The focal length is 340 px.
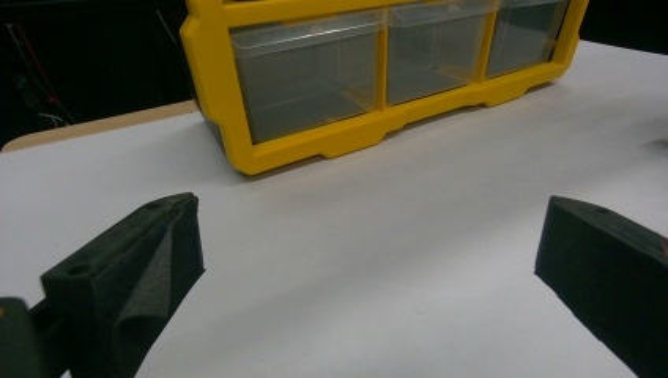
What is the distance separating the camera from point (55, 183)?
0.278 m

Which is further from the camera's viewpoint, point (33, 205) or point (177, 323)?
point (33, 205)

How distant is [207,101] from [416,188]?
0.156 metres

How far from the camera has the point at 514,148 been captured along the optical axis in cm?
29.2

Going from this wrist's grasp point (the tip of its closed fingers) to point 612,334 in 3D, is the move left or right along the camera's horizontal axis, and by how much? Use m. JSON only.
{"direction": "right", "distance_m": 0.049}

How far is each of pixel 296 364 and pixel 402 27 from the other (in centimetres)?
25.0

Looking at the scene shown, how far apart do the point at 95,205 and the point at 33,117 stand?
1336 mm

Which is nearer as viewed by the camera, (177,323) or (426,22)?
(177,323)

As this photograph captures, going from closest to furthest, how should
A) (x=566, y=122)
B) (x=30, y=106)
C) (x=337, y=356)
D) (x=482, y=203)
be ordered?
(x=337, y=356) < (x=482, y=203) < (x=566, y=122) < (x=30, y=106)

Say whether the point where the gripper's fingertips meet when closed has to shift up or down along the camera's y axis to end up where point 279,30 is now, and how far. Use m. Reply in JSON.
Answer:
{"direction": "up", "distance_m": 0.111}

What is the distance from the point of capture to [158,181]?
274 mm

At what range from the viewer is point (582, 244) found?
0.077m

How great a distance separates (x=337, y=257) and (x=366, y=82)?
0.154 meters

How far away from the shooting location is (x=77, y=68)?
118.5 centimetres

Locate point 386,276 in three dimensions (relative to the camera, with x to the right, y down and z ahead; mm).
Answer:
(29, 47, 186)

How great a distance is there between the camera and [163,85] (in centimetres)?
133.1

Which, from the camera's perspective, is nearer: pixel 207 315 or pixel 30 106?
pixel 207 315

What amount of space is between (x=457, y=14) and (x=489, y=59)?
7.3 cm

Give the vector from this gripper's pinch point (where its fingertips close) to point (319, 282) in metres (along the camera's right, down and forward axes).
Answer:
(-0.018, 0.043, 0.072)

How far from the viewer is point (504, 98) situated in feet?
1.190

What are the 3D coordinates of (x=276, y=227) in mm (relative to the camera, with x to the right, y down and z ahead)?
(-38, 25, 223)

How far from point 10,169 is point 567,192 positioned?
455 millimetres

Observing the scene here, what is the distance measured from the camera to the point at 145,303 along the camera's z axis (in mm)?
68

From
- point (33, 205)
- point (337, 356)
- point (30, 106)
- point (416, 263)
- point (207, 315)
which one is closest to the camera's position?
point (337, 356)

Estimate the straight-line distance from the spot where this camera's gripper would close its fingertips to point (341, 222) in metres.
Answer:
0.112

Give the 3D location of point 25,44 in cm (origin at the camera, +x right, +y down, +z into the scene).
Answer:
(-98.6, -46.2, 108.8)

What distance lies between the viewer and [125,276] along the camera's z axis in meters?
0.062
